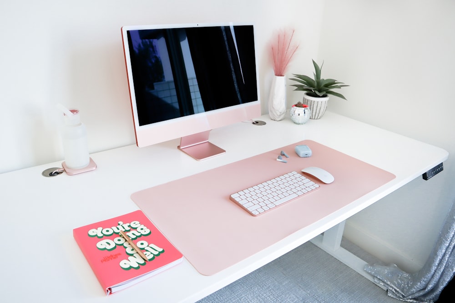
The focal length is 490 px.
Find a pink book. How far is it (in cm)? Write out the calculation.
Position in the image: (122, 254)
Endpoints: (79, 246), (182, 255)
Size in pixels = √((182 - 79)² + (255 - 246)²) = 103 px
Real size ≈ 28.2 cm
Distance from the camera = focal length · real size / size in pixels = 490 · 28.2 / 103 = 134.2 cm
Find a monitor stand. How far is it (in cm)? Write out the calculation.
Position in the image: (199, 146)
Endpoints: (180, 142), (225, 152)
Size in pixels = √((225 - 180)² + (152 - 142)²) = 46 px
Real size ≈ 18.1 cm
Distance from the camera = focal length · real size / size in pixels = 490 · 18.1 / 46 = 192.8 cm
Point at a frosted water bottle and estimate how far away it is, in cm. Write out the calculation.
Position in the image: (74, 141)
Endpoints: (71, 109), (78, 168)
Size in pixels = √((78 - 71)² + (168 - 109)²) = 59 px
Real size ≈ 20.2 cm
Distance from the camera = focal length · real size / size in pixels = 490 · 20.2 / 59 = 167.8 cm
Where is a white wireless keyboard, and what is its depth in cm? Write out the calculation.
Position in the image: (273, 193)
Endpoints: (236, 203), (317, 184)
Size in pixels = √((317 - 236)² + (203 - 184)²) = 83 px
Real size ≈ 27.3 cm
Distance from the camera = focal length · real size / size in pixels = 490 · 27.3 / 83 = 161.2 cm
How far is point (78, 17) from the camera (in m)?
1.698
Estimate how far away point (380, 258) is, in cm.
254.7
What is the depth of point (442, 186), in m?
2.147
